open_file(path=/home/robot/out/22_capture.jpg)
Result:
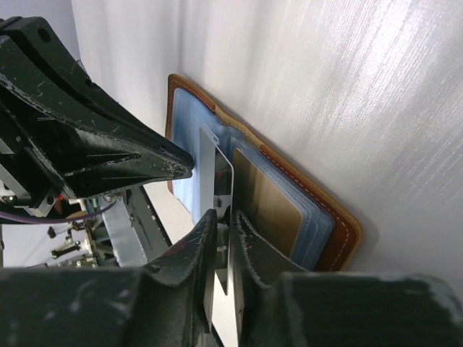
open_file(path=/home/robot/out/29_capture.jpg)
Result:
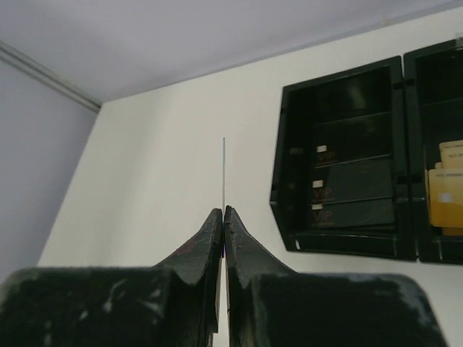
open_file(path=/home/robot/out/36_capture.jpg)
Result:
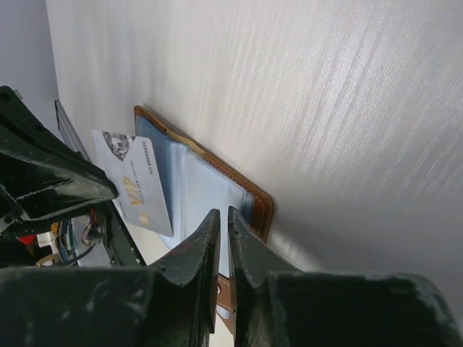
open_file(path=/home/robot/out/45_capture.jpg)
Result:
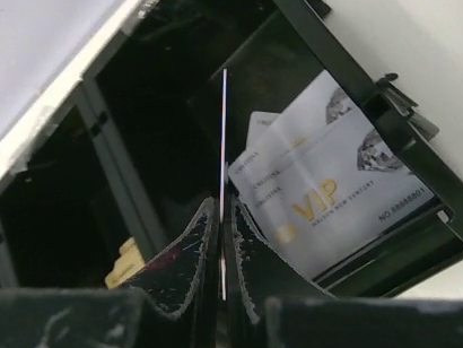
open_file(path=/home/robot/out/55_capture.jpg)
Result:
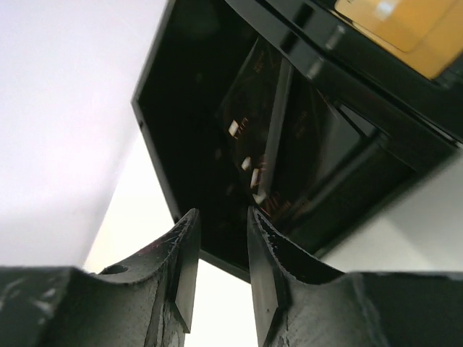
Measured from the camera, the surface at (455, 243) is 123mm away.
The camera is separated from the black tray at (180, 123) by 231mm.
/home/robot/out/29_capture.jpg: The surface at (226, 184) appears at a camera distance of 425mm.
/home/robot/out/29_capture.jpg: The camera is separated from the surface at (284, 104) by 315mm.
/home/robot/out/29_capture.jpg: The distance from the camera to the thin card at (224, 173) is 432mm.
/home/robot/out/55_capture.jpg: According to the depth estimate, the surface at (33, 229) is 539mm from the camera.
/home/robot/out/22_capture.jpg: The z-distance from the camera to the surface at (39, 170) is 178mm.
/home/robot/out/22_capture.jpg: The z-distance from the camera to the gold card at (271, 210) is 126mm.
